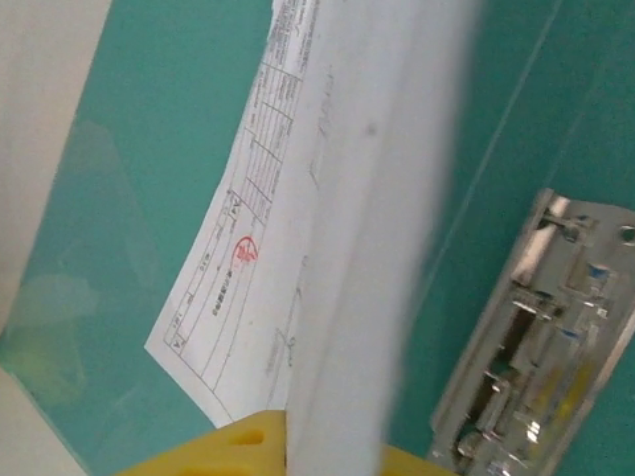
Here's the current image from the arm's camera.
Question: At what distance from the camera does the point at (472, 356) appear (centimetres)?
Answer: I'd say 16.4 cm.

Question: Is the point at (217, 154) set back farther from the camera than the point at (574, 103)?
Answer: Yes

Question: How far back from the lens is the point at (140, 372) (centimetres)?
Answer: 24.0 cm or so.

